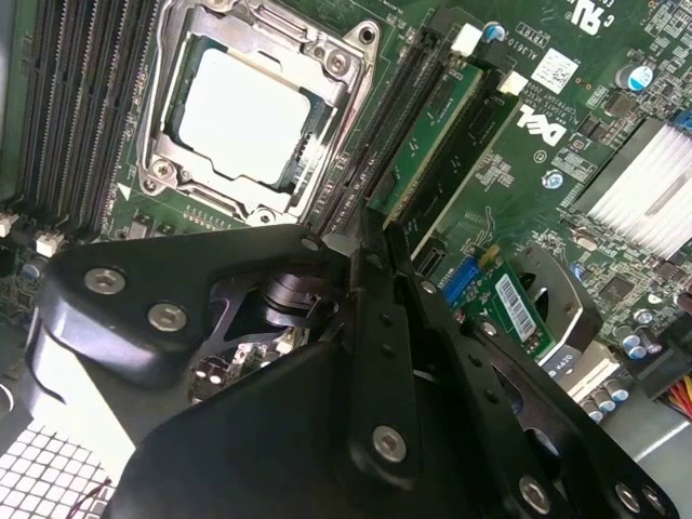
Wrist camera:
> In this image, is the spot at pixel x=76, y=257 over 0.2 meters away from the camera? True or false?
False
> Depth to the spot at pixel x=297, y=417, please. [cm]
Approximately 7.0 centimeters
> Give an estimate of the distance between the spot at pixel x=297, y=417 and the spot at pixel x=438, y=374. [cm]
Approximately 3.9 centimeters
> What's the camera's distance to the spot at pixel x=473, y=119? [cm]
Approximately 15.7 centimeters
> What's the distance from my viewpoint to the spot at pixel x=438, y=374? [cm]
Approximately 9.7 centimeters
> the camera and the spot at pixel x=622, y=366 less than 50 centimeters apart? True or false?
True
